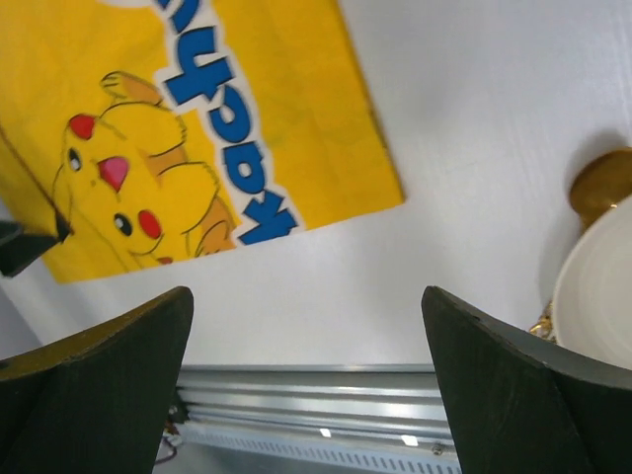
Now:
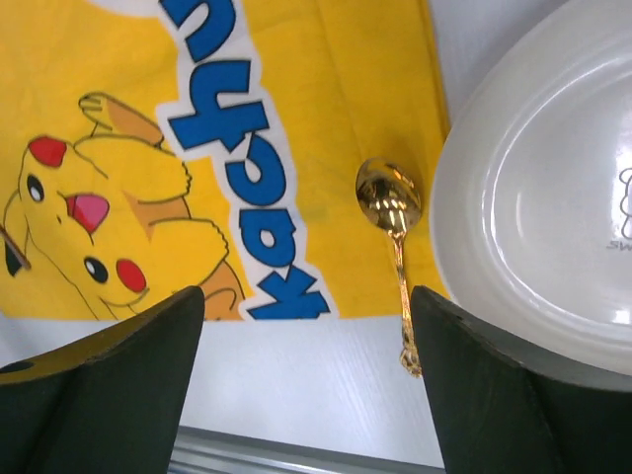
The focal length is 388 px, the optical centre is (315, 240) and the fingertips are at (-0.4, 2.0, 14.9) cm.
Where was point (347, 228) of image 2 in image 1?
[299, 149]
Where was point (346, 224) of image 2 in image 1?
[299, 145]
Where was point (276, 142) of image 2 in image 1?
[241, 87]
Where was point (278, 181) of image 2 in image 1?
[247, 119]
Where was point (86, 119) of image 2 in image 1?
[107, 95]
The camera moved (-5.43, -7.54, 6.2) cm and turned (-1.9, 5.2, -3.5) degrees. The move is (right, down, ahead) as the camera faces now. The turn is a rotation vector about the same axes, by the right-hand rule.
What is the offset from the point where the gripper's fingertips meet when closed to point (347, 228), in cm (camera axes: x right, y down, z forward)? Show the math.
Same point in image 1: (299, 149)
Lens distortion: small
Corrected for the turn = (299, 149) rotated by (1.9, -5.2, 3.5) degrees = (269, 133)
Shift in y = 133 - 228 = -95 px
Pixels from centre = 133 - 240 = -107 px
Depth = (focal length × move down - pixels from centre × move ahead) / shift = (388 × (-7.54) - (-107) × 6.2) / (-95) = (-2925.52 - (-663.4)) / (-95) = -2262.12 / (-95) = 23.8 cm
Right of the camera = (x - centre x) × depth / focal length = (347 - 315) × 23.8 / 388 = 2.0 cm
Down from the camera = (y - centre y) × depth / focal length = (228 - 240) × 23.8 / 388 = -0.7 cm
Offset = (right, down, depth) - fingertips = (2.0, -0.7, 23.8) - (-0.4, 2.0, 14.9) = (2.4, -2.7, 8.9) cm
Would the fingertips close on that exact spot? no
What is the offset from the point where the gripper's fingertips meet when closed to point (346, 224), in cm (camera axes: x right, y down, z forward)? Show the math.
Same point in image 1: (299, 145)
Lens distortion: small
Corrected for the turn = (299, 145) rotated by (1.9, -5.2, 3.5) degrees = (270, 129)
Shift in y = 129 - 224 = -95 px
Pixels from centre = 129 - 240 = -111 px
Depth = (focal length × move down - pixels from centre × move ahead) / shift = (388 × (-7.54) - (-111) × 6.2) / (-95) = (-2925.52 - (-688.2)) / (-95) = -2237.32 / (-95) = 23.6 cm
Right of the camera = (x - centre x) × depth / focal length = (346 - 315) × 23.6 / 388 = 1.9 cm
Down from the camera = (y - centre y) × depth / focal length = (224 - 240) × 23.6 / 388 = -1.0 cm
Offset = (right, down, depth) - fingertips = (1.9, -1.0, 23.6) - (-0.4, 2.0, 14.9) = (2.3, -3.0, 8.7) cm
Would the fingertips close on that exact spot? no
